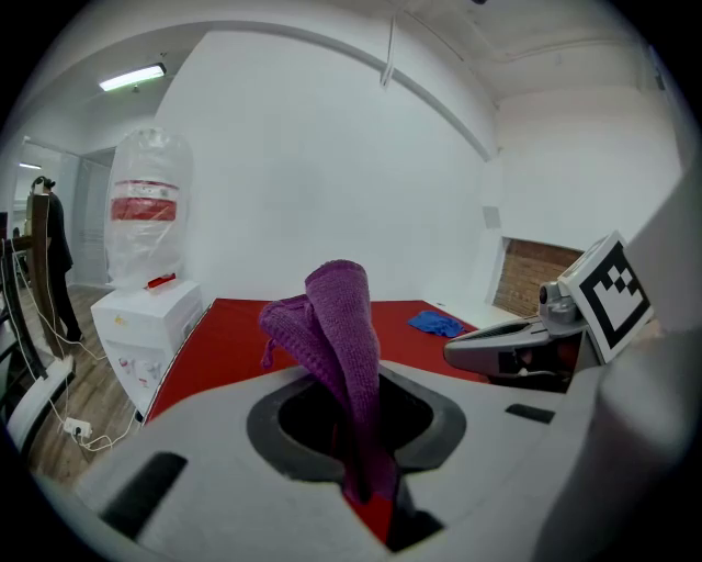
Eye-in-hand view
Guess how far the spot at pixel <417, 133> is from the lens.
The camera is 77.3 cm from the spot at pixel <417, 133>.
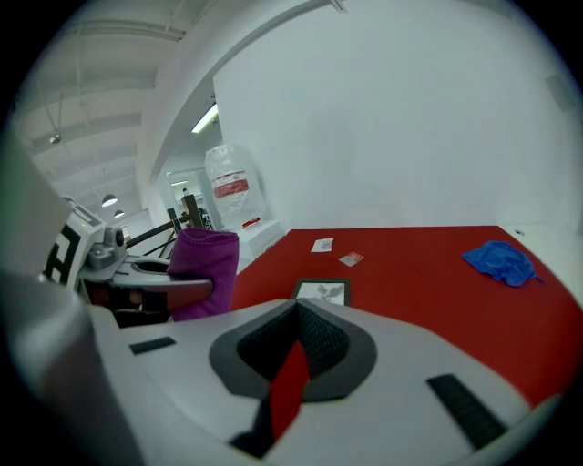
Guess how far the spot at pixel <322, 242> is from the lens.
The camera is 62.8 cm from the spot at pixel <322, 242>.
